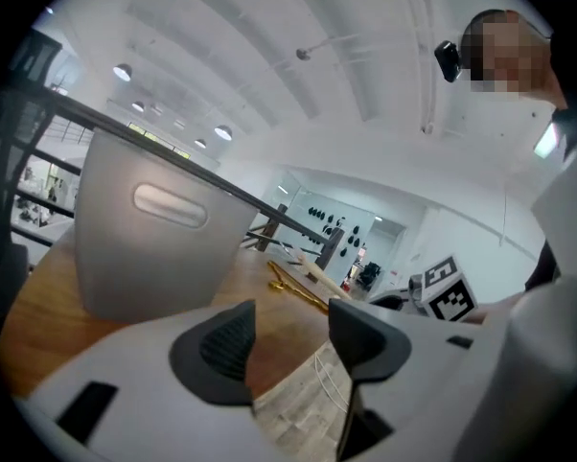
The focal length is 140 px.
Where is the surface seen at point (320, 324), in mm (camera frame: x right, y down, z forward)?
(102, 302, 411)

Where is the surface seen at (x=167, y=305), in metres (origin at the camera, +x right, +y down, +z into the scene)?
(-0.182, 0.112, 0.165)

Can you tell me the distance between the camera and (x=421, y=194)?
1548 mm

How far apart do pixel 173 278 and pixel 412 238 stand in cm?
425.1

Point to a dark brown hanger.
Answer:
(297, 289)

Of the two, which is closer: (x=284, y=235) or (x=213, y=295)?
(x=213, y=295)

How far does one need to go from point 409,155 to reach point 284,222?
2320 millimetres

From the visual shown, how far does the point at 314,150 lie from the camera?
2840mm

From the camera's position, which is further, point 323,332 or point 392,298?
point 323,332

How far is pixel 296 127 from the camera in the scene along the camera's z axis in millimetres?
3417

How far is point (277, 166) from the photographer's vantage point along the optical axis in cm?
365.0

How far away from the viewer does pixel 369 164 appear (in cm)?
208.7

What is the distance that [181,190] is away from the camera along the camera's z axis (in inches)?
5.27

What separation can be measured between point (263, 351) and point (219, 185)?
28.80 inches

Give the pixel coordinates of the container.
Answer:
(146, 251)

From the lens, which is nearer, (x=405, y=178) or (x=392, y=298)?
(x=392, y=298)

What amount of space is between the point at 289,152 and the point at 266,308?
3.600 meters

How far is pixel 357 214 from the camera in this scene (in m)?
3.950

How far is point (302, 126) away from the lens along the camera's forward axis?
10.849ft
